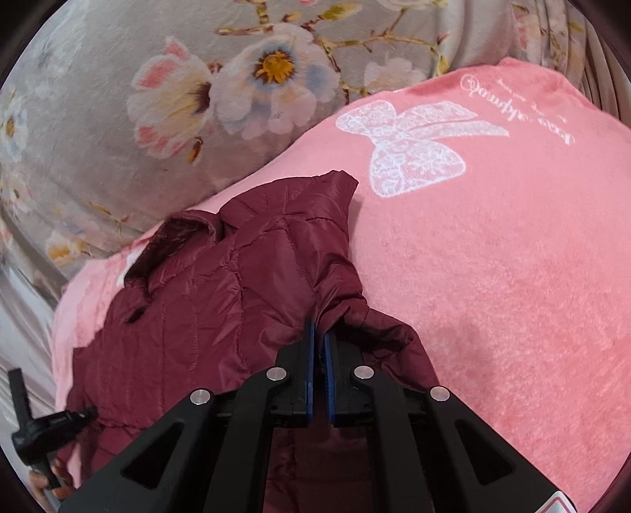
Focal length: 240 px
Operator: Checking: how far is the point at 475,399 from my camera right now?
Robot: 8.9cm
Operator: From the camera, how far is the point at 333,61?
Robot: 32.0cm
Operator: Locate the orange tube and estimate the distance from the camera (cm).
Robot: This photo doesn't show any orange tube.
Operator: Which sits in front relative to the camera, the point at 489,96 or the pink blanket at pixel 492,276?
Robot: The pink blanket at pixel 492,276
